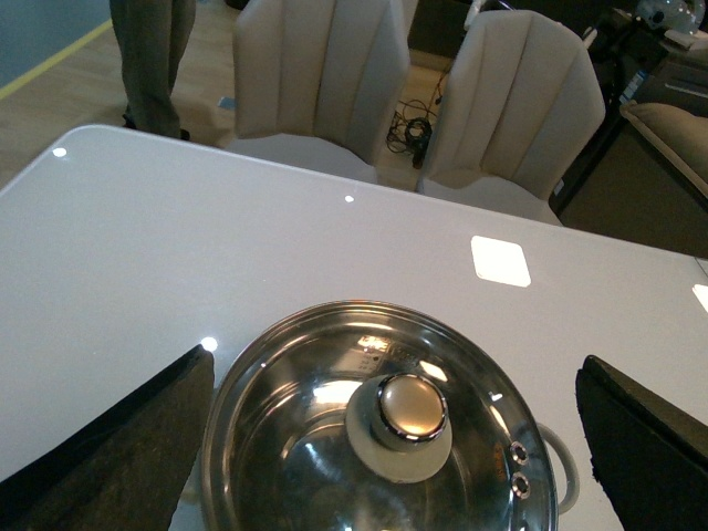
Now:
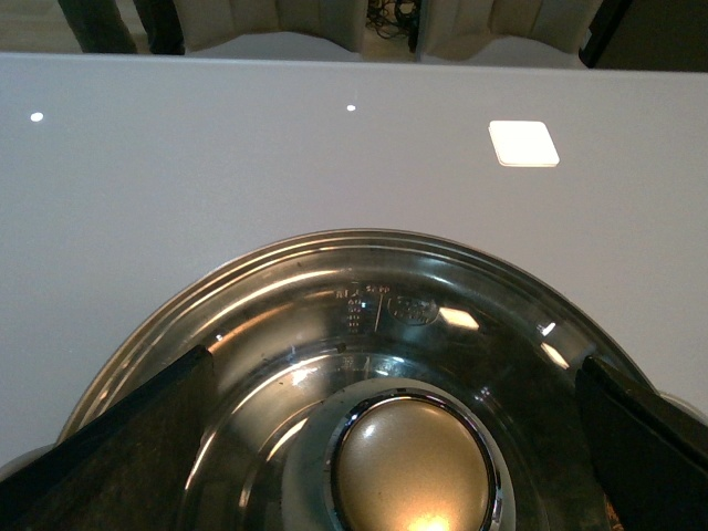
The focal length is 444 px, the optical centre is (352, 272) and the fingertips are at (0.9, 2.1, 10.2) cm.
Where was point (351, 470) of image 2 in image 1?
[386, 399]
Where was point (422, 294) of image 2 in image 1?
[410, 351]
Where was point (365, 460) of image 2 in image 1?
[392, 396]
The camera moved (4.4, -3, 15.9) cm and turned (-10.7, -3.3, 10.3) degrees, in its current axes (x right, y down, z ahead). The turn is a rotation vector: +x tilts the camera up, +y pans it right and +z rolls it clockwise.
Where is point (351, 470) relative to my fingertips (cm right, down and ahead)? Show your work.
Same point in image 1: (386, 399)
Lens distortion: small
With the camera's turn undone = (386, 399) rotated by (10.7, 3.3, -10.3) degrees = (425, 304)
Shift in y = 304 - 470 = -166 px
Pixels from centre = 304 - 272 = 32 px
Depth = (focal length * move down - pixels from centre * move ahead) / shift = (444 * (-3) - 32 * 15.9) / (-166) = (-1332 - 508.8) / (-166) = -1840.8 / (-166) = 11.1 cm
Right of the camera = (x - centre x) * depth / focal length = (351 - 352) * 11.1 / 444 = 0.0 cm
Down from the camera = (y - centre y) * depth / focal length = (470 - 272) * 11.1 / 444 = 4.9 cm
From the fingertips = (right, down, depth) - fingertips = (0.0, 4.9, 11.1) - (0.9, 2.1, 10.2) = (-0.9, 2.8, 0.9) cm
Would the fingertips close on that exact spot? no
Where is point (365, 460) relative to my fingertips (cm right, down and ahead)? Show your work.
Same point in image 1: (392, 396)
Lens distortion: small
With the camera's turn undone = (392, 396) rotated by (10.7, 3.3, -10.3) degrees = (430, 300)
Shift in y = 300 - 460 = -160 px
Pixels from centre = 300 - 272 = 28 px
Depth = (focal length * move down - pixels from centre * move ahead) / shift = (444 * (-3) - 28 * 15.9) / (-160) = (-1332 - 445.2) / (-160) = -1777.2 / (-160) = 11.1 cm
Right of the camera = (x - centre x) * depth / focal length = (365 - 352) * 11.1 / 444 = 0.3 cm
Down from the camera = (y - centre y) * depth / focal length = (460 - 272) * 11.1 / 444 = 4.7 cm
From the fingertips = (right, down, depth) - fingertips = (0.3, 4.7, 11.1) - (0.9, 2.1, 10.2) = (-0.6, 2.6, 0.9) cm
Would the fingertips close on that exact spot? no
